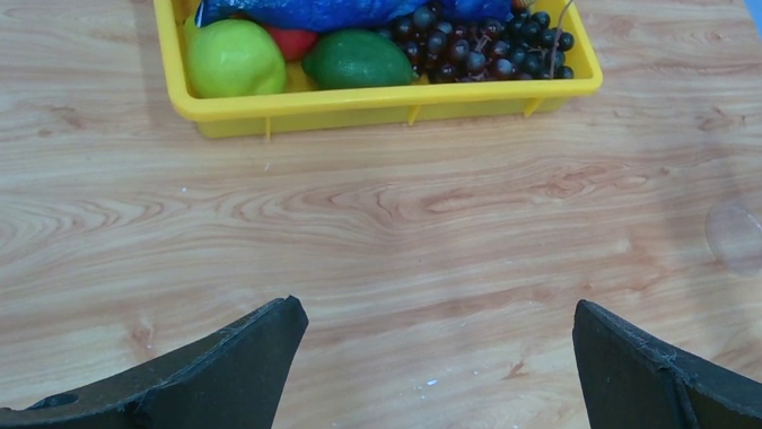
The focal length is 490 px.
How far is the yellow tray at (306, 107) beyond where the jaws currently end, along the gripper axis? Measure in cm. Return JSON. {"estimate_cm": 22.9}
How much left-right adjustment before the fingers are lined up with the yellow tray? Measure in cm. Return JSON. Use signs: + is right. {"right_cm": -9.6}
